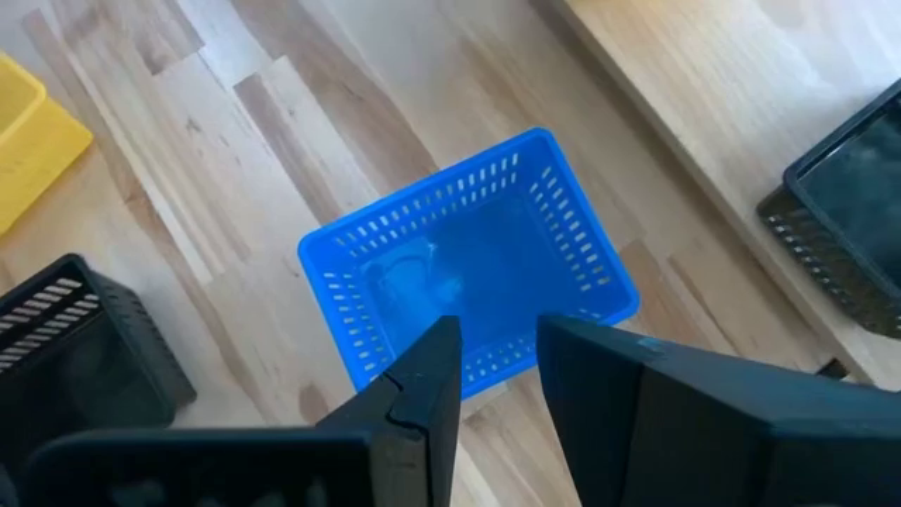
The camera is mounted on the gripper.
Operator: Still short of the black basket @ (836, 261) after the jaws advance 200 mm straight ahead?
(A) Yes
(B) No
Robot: (B)
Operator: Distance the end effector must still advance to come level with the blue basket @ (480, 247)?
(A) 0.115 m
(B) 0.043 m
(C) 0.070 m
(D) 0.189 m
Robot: (D)
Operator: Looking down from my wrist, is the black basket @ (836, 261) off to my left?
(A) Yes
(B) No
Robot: (B)
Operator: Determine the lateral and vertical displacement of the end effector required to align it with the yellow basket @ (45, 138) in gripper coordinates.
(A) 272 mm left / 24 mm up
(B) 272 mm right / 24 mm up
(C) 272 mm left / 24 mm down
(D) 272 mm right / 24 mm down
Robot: (A)
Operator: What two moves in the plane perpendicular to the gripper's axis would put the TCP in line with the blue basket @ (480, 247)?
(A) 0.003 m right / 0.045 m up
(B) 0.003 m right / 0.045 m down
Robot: (B)
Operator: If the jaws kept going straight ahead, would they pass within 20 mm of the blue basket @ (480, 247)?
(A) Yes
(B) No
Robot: (B)
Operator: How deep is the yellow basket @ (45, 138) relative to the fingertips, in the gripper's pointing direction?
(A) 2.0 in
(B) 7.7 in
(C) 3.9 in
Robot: (B)
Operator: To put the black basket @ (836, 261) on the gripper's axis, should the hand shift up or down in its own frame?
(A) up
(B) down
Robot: (B)
